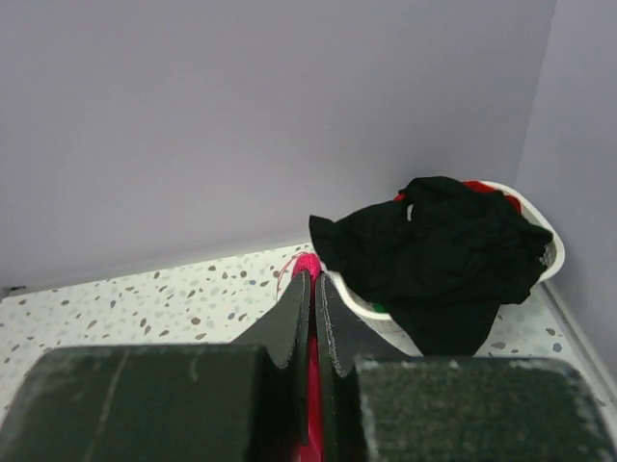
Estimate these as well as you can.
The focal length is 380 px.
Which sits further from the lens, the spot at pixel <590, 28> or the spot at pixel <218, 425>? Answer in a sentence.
The spot at pixel <590, 28> is the farther one.
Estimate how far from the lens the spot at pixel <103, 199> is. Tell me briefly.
Approximately 73.0 cm.
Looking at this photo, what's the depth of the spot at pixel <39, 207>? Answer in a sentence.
I'd estimate 73.3 cm.
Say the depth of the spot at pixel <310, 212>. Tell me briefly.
About 78.1 cm from the camera.
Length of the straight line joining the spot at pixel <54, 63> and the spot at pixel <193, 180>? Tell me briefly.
Approximately 26.8 cm.
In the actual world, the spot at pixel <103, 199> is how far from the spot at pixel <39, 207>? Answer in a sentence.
That's roughly 13.1 cm.
